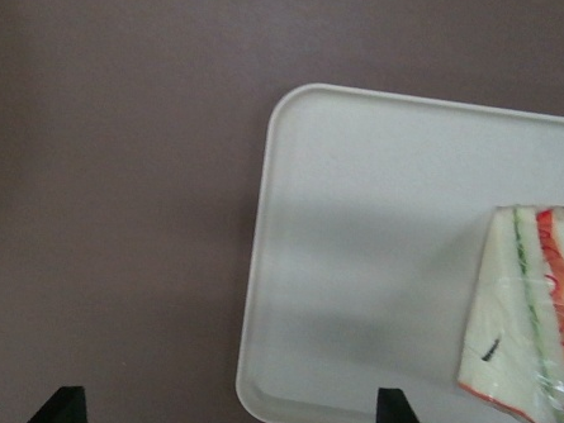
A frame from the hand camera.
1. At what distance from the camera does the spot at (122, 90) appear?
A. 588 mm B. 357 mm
B.
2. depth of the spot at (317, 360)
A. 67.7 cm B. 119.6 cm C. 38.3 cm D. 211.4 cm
C.
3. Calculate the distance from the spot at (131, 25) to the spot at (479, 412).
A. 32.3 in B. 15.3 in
B.
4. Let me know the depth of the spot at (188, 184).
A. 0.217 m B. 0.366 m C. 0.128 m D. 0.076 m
B.
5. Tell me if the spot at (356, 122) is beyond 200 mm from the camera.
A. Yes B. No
A.
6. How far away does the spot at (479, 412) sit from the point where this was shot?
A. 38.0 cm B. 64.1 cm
A.
